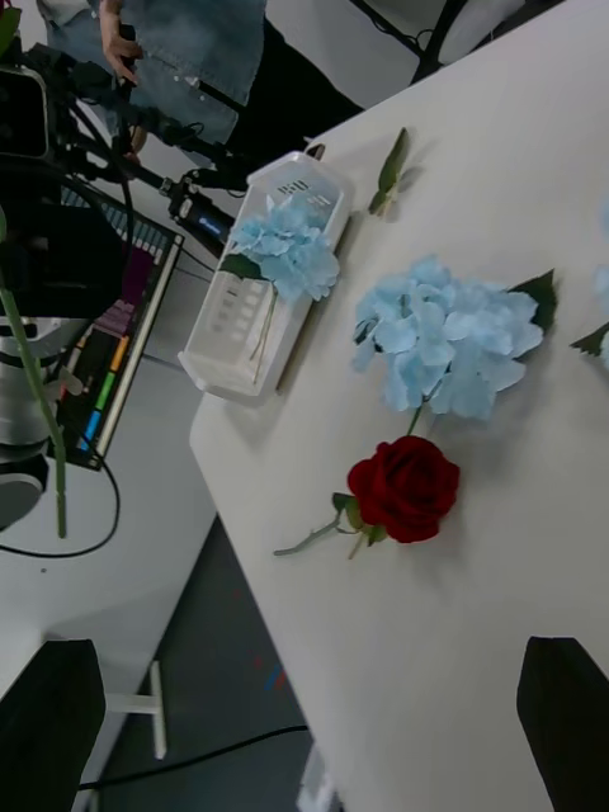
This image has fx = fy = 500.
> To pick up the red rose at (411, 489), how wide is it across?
3.1 in.
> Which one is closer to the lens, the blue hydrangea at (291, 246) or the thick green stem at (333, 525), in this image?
The thick green stem.
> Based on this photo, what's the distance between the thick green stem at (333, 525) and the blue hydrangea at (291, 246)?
14.5 in.
